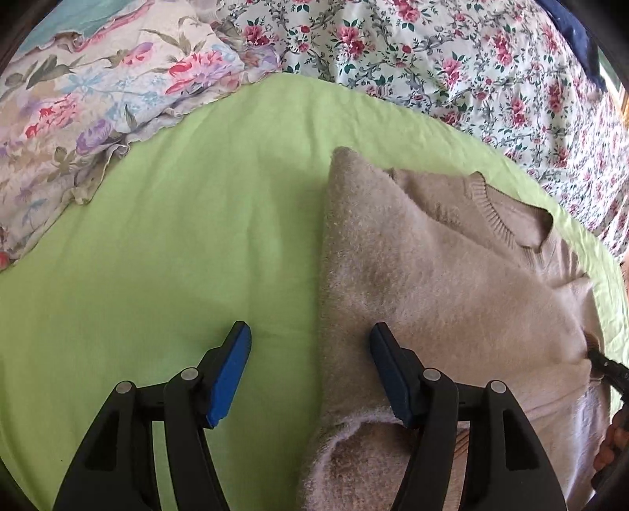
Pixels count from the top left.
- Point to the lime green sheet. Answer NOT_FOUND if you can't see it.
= x=176, y=235
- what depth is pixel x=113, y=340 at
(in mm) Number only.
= 101
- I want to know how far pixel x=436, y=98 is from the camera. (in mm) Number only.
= 271
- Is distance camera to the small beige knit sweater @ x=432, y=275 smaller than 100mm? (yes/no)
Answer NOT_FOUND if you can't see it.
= no
